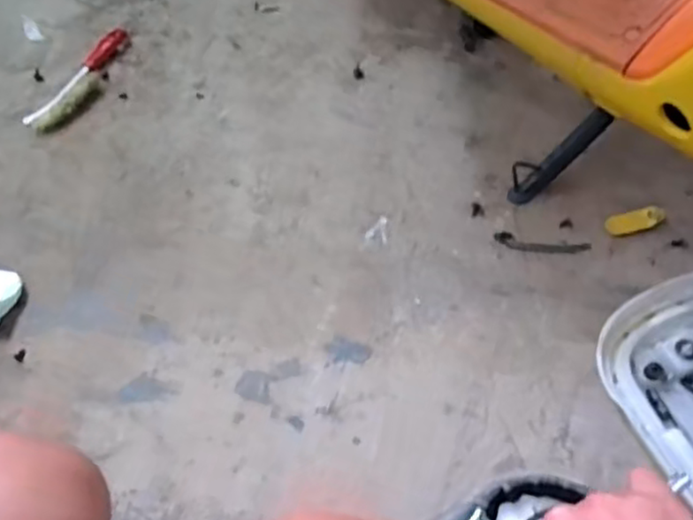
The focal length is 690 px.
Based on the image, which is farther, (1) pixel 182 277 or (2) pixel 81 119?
(2) pixel 81 119

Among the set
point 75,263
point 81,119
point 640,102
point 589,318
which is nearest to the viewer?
point 640,102

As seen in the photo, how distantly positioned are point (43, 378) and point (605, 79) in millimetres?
720

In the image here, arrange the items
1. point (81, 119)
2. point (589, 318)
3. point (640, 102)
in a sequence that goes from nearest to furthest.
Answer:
point (640, 102) → point (589, 318) → point (81, 119)

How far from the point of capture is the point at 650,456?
0.708m

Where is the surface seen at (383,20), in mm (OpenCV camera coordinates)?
(59, -386, 1119)

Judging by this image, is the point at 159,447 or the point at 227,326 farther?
the point at 227,326

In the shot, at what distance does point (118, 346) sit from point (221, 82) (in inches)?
17.86

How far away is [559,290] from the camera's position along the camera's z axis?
836mm

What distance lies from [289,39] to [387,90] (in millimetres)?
190

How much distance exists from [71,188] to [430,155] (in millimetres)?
498

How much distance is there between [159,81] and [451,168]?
1.555ft

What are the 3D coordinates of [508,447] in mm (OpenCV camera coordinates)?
(175, 202, 746)

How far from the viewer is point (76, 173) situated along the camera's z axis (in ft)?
3.164

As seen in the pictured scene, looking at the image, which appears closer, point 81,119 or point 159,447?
point 159,447

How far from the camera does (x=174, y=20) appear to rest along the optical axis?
3.786 feet

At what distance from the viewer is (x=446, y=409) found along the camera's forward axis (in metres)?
0.773

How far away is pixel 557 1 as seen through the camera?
776 millimetres

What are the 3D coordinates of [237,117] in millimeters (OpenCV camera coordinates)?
(-159, -209, 1013)

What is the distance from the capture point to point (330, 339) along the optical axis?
2.710ft

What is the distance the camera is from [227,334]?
32.59 inches

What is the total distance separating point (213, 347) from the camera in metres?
0.820

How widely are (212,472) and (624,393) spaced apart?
0.451 metres
